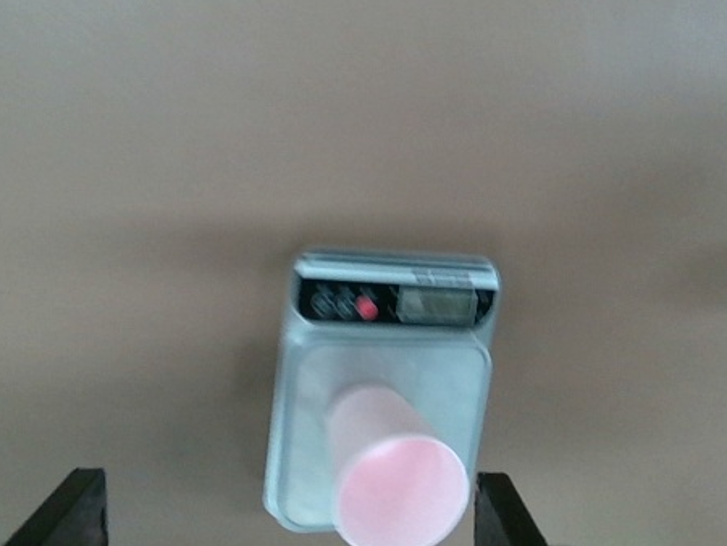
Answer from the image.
**The point at (x=293, y=33) closer than 20 centimeters to the lens? Write 1 for yes and 0 for no.**
0

**What depth would a depth sensor at the camera report for the point at (x=79, y=83) in centimetres?**
35.0

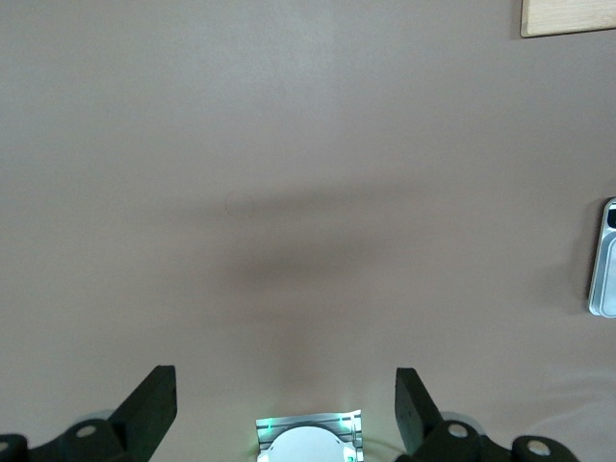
**The point at (x=347, y=381) closer than 100 centimeters to the lens? Write 1 for yes and 0 for no.**
1

**What depth would a depth sensor at the camera report for the point at (x=57, y=174) in centimetres?**
53.0

